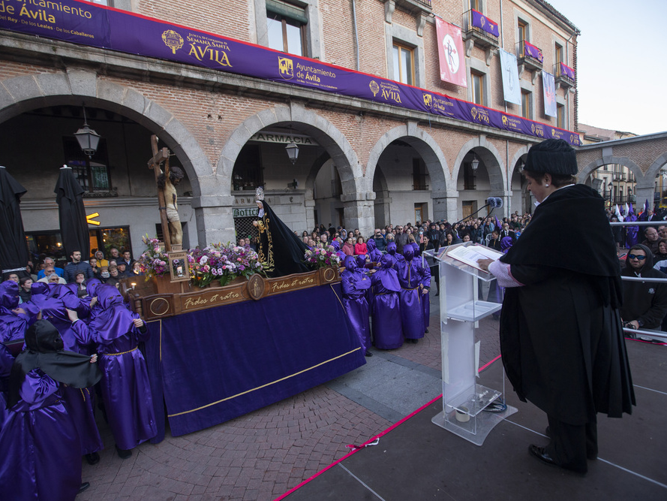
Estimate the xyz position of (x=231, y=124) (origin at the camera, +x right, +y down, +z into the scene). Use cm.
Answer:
(-290, -359, 978)

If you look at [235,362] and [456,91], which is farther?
[456,91]

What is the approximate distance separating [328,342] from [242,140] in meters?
7.36

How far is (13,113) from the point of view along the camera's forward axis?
7404 millimetres

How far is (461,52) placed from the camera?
15.9 meters

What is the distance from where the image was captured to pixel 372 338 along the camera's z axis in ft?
19.8

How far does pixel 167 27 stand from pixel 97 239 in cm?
703

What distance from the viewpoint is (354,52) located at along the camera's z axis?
12741 mm

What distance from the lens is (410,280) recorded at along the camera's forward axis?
5907 mm

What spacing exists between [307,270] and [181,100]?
6.89 metres

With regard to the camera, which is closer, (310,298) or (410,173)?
(310,298)

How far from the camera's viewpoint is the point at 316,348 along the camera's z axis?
4.48m

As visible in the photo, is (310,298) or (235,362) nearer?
(235,362)

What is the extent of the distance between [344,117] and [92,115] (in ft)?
26.8

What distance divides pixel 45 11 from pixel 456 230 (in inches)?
531

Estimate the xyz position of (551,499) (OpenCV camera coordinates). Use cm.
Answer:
(136, 155, 208)

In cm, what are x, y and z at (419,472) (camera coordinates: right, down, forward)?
(62, 161, 245)

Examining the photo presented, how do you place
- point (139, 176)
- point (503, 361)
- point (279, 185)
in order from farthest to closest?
point (279, 185) > point (139, 176) > point (503, 361)

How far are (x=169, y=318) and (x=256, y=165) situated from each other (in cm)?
1138

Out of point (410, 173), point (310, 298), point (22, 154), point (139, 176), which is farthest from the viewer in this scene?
point (410, 173)

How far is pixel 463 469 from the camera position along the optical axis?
2408mm

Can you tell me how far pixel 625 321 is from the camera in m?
4.52

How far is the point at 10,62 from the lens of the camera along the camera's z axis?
7.16 metres
